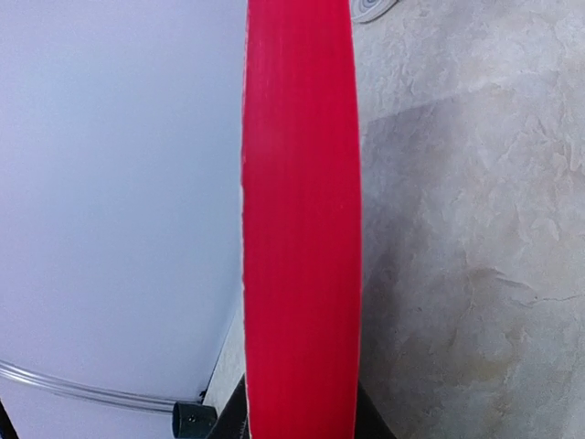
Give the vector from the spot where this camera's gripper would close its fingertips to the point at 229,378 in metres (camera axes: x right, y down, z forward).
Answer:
(-0.131, 0.272, 0.506)

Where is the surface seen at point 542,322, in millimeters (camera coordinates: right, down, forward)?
(176, 72, 173)

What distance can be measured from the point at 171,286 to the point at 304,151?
2.123ft

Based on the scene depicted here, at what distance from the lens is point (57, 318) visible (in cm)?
56.0

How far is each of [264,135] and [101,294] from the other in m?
0.679

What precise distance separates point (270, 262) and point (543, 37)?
1.100 ft

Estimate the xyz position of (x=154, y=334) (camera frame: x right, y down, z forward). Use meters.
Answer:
(-0.314, 0.257, 0.653)

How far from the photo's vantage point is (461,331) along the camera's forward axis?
232 millimetres

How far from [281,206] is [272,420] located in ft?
0.154

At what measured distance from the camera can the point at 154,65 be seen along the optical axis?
20.17 inches

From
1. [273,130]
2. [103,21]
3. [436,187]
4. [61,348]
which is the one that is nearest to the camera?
[273,130]

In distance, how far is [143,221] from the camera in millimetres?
586

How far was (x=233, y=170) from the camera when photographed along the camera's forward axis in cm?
62.2

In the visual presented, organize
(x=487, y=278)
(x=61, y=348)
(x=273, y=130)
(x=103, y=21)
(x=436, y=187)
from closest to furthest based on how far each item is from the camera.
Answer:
(x=273, y=130) < (x=487, y=278) < (x=436, y=187) < (x=103, y=21) < (x=61, y=348)

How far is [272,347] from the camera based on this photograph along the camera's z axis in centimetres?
6.3

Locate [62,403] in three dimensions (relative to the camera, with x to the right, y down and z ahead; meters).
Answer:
(-0.549, 0.437, 0.542)

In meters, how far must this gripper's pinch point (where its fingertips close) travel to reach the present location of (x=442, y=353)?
0.203

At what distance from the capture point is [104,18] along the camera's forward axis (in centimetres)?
44.8

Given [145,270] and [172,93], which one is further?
[145,270]

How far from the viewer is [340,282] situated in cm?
6.6

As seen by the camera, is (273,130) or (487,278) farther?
(487,278)

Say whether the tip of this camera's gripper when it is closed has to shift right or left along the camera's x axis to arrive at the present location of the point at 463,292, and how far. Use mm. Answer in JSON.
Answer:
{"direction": "right", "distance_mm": 143}

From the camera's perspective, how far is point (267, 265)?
0.212ft

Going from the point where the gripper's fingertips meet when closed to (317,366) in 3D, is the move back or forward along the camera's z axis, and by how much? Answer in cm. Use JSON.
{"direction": "back", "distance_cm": 3.1}

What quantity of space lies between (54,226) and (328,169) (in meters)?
0.658

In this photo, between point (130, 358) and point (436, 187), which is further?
point (130, 358)

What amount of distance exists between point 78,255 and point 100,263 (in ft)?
0.165
